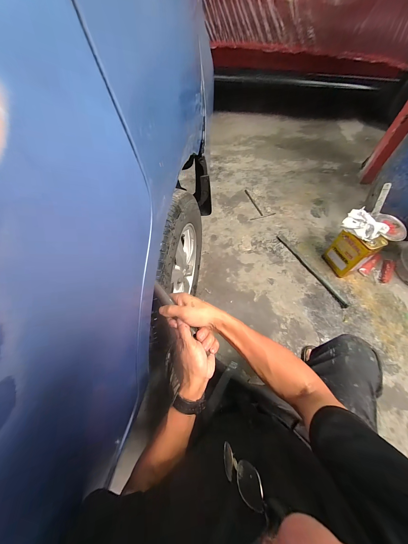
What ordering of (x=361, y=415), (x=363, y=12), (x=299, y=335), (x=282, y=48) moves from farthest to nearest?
(x=282, y=48)
(x=363, y=12)
(x=299, y=335)
(x=361, y=415)

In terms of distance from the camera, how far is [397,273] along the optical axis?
1154 mm

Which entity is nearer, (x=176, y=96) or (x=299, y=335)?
(x=176, y=96)

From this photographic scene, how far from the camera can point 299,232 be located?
56.57 inches

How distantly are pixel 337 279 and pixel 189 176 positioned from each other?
1.378 metres

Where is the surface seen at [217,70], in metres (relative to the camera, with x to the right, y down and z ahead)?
(0.138, -2.074, 2.068)

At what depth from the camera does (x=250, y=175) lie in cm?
173.3

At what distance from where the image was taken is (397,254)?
4.045 feet

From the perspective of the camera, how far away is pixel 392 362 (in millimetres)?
892

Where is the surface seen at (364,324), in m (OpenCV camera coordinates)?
(0.824, 0.269, 1.031)

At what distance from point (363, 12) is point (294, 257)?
5.563 feet

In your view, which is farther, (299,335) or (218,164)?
(218,164)

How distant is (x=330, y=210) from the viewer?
1469 mm

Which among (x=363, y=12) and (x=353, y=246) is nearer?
(x=353, y=246)

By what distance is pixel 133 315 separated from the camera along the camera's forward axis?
12.76 inches

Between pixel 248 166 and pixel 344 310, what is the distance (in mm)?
1450

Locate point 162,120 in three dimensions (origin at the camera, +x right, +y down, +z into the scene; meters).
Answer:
(-0.070, -0.257, 0.341)

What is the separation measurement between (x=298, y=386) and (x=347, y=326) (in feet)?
2.784

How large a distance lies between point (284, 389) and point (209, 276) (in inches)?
33.66

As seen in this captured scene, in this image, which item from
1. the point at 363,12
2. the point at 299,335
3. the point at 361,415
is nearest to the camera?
the point at 361,415

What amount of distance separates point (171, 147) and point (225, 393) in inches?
24.19

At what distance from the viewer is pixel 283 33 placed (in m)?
1.526

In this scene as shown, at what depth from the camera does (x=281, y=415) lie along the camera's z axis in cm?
51.1
